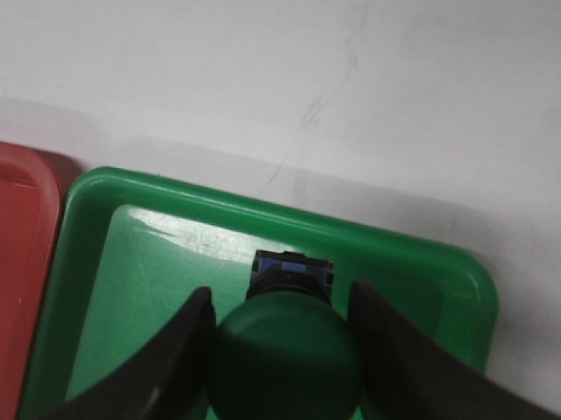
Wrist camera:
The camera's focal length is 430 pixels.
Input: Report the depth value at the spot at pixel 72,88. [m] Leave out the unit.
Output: 0.29
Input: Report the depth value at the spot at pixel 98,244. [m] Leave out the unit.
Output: 0.28
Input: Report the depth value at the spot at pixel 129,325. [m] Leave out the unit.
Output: 0.27
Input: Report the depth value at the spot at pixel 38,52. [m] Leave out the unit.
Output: 0.29
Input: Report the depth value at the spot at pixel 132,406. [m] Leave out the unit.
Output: 0.06
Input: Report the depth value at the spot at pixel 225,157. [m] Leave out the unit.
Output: 0.27
